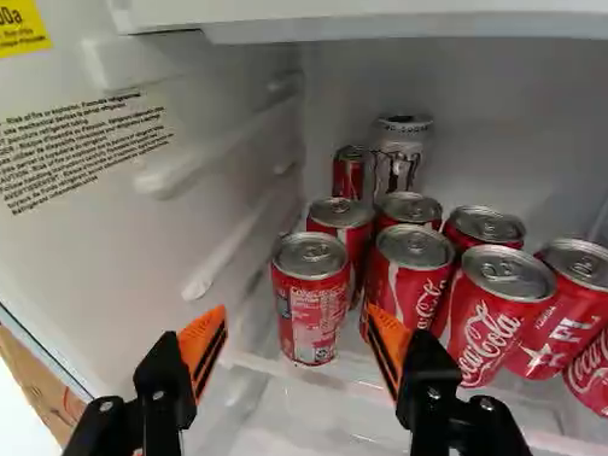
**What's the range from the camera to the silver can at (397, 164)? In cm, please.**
29.3 centimeters.

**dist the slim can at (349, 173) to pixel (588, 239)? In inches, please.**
12.2 inches.

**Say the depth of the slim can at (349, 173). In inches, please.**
13.3 inches.

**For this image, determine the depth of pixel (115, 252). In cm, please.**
13.8 centimeters.

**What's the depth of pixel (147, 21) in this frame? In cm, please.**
12.7 centimeters.

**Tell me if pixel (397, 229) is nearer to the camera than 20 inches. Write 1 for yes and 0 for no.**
1

